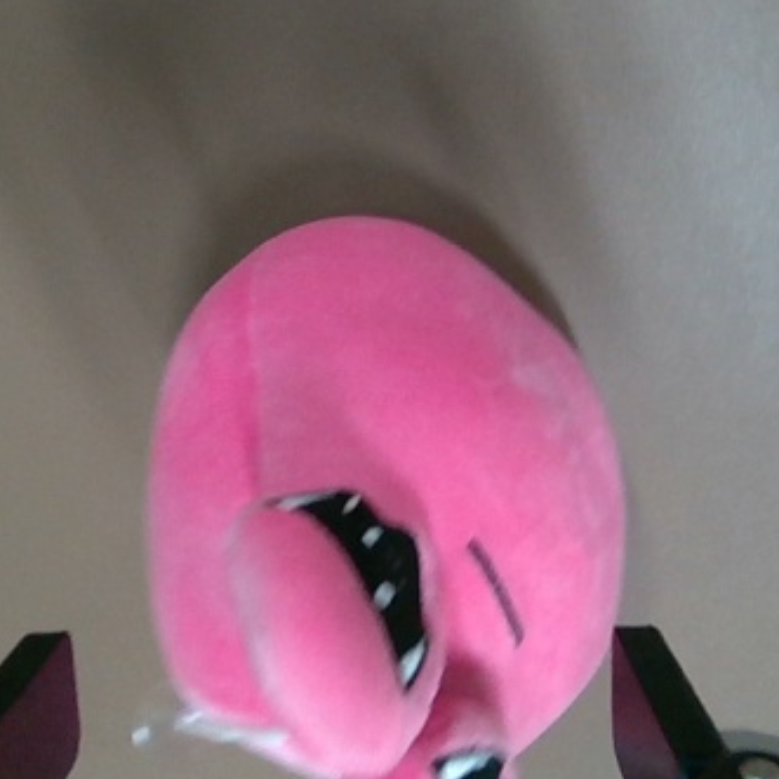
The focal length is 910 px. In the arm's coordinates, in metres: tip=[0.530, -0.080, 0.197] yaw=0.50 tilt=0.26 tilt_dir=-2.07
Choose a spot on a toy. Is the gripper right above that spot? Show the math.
Toy: at (387, 497)
Where the gripper would land: (421, 481)
Error right in the image ≈ -0.007 m
Error up in the image ≈ -0.002 m
Image right, in the arm's axes = (cos(yaw), sin(yaw)) = (cos(0.50), sin(0.50)) = (0.878, 0.479)
Image up, in the arm's axes = (-sin(yaw), cos(yaw)) = (-0.479, 0.878)
Move = error right × image right + error up × image up = -0.007 × (0.878, 0.479) + (-0.002) × (-0.479, 0.878) = (-0.005, -0.005) m
Goal = tip + move = (0.530, -0.080) + (-0.005, -0.005) = (0.525, -0.085) m
Distance to move = √((-0.005)² + (-0.005)²) = 0.007 m
Lined up (within 0.02 m)? 0.007 < 0.02, so yes
